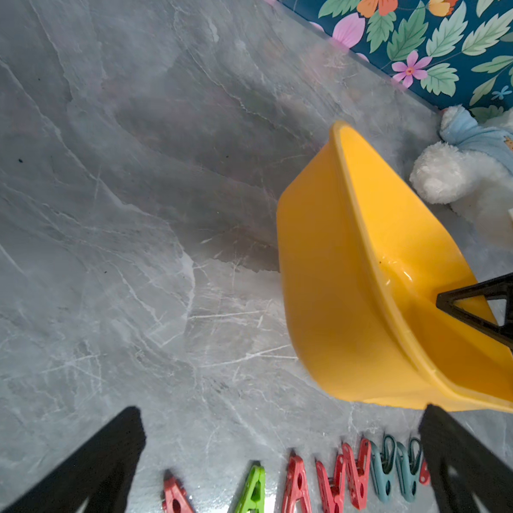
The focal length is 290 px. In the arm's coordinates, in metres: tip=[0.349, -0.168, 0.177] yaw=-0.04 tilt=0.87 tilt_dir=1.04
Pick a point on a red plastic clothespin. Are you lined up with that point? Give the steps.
Red plastic clothespin: at (331, 488)
Going straight down, the gripper lands at: (188, 374)
Error right in the image: about 0.142 m
Error up in the image: about -0.102 m
Image right, in the arm's axes = (cos(yaw), sin(yaw)) = (cos(-0.04), sin(-0.04)) = (0.999, -0.040)
Image up, in the arm's axes = (-sin(yaw), cos(yaw)) = (0.040, 0.999)
Move = error right * image right + error up * image up = 0.142 * (0.999, -0.040) + (-0.102) * (0.040, 0.999) = (0.138, -0.108) m
New position = tip + move = (0.349, -0.168) + (0.138, -0.108) = (0.487, -0.276) m
Length of the move = sqrt(0.138^2 + (-0.108)^2) = 0.175 m
Lined up (within 0.02 m)? 0.175 >= 0.02, so no
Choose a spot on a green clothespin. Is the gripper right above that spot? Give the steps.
Green clothespin: at (254, 492)
Going straight down, the gripper lands at: (188, 374)
Error right in the image: about 0.064 m
Error up in the image: about -0.092 m
Image right, in the arm's axes = (cos(yaw), sin(yaw)) = (cos(-0.04), sin(-0.04)) = (0.999, -0.040)
Image up, in the arm's axes = (-sin(yaw), cos(yaw)) = (0.040, 0.999)
Move = error right * image right + error up * image up = 0.064 * (0.999, -0.040) + (-0.092) * (0.040, 0.999) = (0.060, -0.094) m
New position = tip + move = (0.349, -0.168) + (0.060, -0.094) = (0.409, -0.262) m
Length of the move = sqrt(0.060^2 + (-0.094)^2) = 0.112 m
Lined up (within 0.02 m)? 0.112 >= 0.02, so no
